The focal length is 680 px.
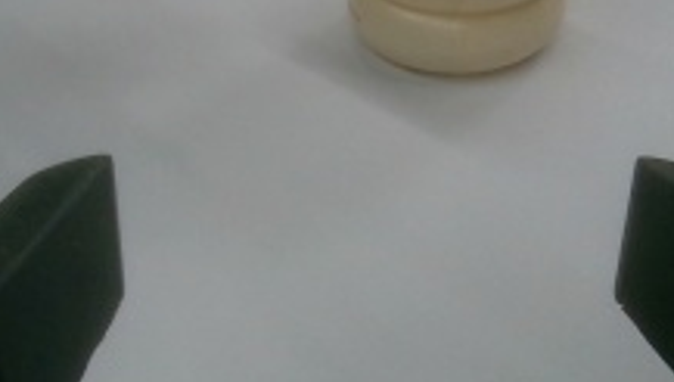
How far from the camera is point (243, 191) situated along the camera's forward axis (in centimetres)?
26.6

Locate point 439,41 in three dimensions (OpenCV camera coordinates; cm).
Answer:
(4.4, -6.5, 29.3)

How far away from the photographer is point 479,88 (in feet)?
1.003

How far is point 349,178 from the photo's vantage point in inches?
10.56

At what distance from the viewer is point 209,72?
323 mm

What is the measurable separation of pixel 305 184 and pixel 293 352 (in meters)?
0.074

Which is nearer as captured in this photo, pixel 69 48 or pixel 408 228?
pixel 408 228

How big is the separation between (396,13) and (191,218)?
128 millimetres

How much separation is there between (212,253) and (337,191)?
54 millimetres

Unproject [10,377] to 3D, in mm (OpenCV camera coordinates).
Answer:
(-33, 19, 68)

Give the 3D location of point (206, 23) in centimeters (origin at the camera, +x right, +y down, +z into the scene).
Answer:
(-7.0, -9.0, 35.6)

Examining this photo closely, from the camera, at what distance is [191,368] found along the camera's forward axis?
0.212 meters

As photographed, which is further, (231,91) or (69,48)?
(69,48)

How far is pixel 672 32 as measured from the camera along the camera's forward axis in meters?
0.330

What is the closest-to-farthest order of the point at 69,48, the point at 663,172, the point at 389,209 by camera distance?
1. the point at 663,172
2. the point at 389,209
3. the point at 69,48

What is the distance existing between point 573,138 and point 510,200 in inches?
1.82

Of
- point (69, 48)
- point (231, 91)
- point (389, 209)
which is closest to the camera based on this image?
point (389, 209)

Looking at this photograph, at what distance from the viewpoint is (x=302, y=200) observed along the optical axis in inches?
10.28

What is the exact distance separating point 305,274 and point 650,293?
14.9cm

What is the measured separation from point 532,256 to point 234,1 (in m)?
0.225

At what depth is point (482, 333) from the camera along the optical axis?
0.711 feet

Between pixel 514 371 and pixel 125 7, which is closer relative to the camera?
pixel 514 371

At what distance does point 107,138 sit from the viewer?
0.958 ft
